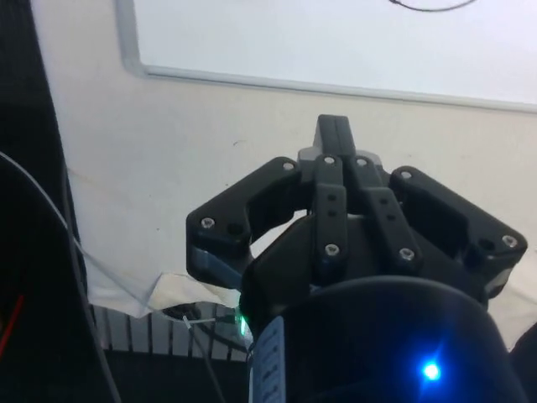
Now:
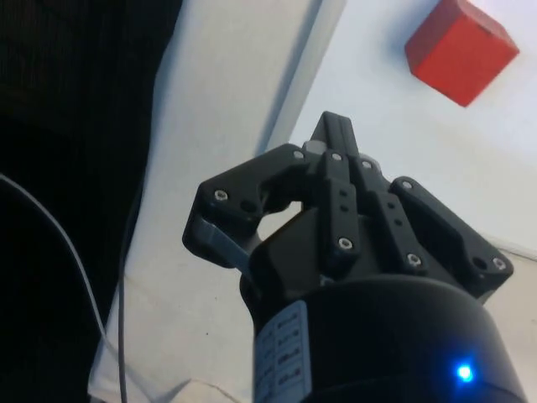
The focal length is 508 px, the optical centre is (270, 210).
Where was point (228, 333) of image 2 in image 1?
[173, 224]
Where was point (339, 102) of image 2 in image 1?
out of view
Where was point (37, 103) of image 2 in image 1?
[21, 86]
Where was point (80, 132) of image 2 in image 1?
hidden
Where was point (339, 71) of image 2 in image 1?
out of view
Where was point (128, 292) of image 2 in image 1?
[81, 204]
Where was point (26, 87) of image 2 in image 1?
[8, 73]
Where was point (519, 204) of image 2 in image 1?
[341, 50]
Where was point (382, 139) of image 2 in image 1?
[209, 20]
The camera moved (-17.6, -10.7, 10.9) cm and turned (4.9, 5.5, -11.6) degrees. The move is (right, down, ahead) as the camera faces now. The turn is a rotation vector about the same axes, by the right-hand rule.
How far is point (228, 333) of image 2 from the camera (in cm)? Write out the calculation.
In image 1: (173, 224)
Lens distortion: small
With the camera's turn undone = (173, 224) rotated by (-4.9, -5.5, 11.6) degrees = (116, 243)
Parallax in x = 116 - 228 = -112 px
Pixels from centre = 116 - 270 = -154 px
Depth = (focal length × move right - pixels from centre × move ahead) / parallax = (508 × (-17.6) - (-154) × 10.9) / (-112) = (-8940.8 - (-1678.6)) / (-112) = -7262.2 / (-112) = 64.8 cm
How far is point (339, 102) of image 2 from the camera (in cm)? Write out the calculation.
In image 1: out of view, so can't triangulate
Estimated depth ≈ 42.4 cm
